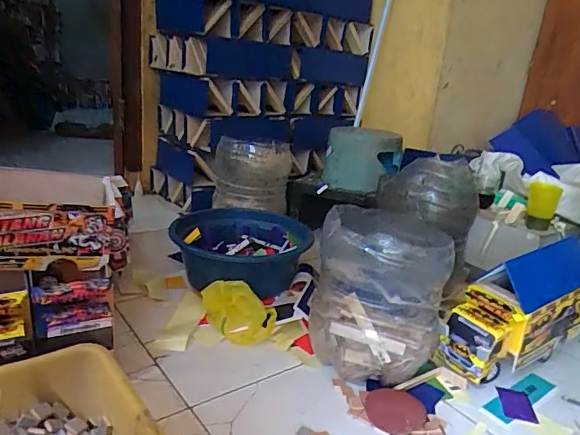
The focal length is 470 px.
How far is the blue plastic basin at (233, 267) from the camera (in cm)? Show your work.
Opposite edges: (167, 230), (310, 247)
True span ≈ 38.0 cm
Apparent span = √((310 − 167)² + (247 − 230)²) = 144 px
Distance from the camera = focal length × true span / apparent span = 470 × 38.0 / 144 = 124.0 cm
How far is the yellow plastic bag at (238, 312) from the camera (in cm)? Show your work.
Opposite edges: (208, 285), (266, 338)
True span ≈ 16.4 cm
Apparent span = √((266 − 208)² + (338 − 285)²) = 79 px
Distance from the camera = focal length × true span / apparent span = 470 × 16.4 / 79 = 97.6 cm
